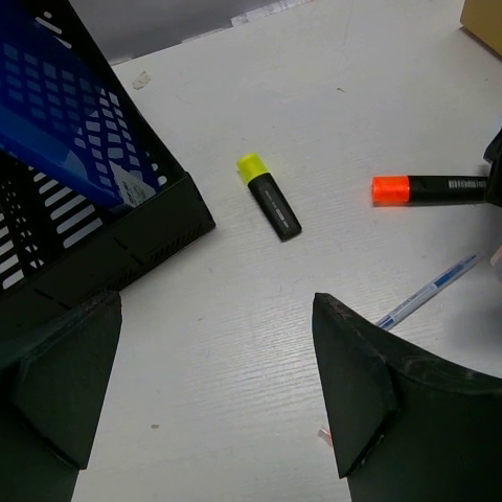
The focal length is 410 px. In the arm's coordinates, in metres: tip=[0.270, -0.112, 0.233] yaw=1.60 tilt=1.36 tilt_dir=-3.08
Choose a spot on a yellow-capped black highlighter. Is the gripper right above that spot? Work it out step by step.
Yellow-capped black highlighter: at (269, 197)
Spot straight below the gripper: (276, 394)
Error right in the picture ≈ 0.003 m
Error up in the picture ≈ 0.187 m
Picture right, in the arm's axes = (cos(yaw), sin(yaw)) = (cos(1.60), sin(1.60)) = (-0.029, 1.000)
Picture up, in the arm's axes = (-sin(yaw), cos(yaw)) = (-1.000, -0.029)
Move = error right · picture right + error up · picture up = 0.003 · (-0.029, 1.000) + 0.187 · (-1.000, -0.029) = (-0.187, -0.002) m
Goal = tip + move = (0.270, -0.112) + (-0.187, -0.002) = (0.083, -0.114) m
Distance to move = √((-0.187)² + (-0.002)²) = 0.187 m
Lined up (within 0.02 m)? 0.187 ≥ 0.02, so no
